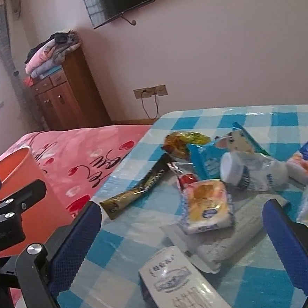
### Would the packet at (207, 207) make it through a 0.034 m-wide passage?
No.

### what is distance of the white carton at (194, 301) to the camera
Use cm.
15.8

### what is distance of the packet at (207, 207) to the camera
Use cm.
24.6

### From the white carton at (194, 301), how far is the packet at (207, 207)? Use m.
0.114

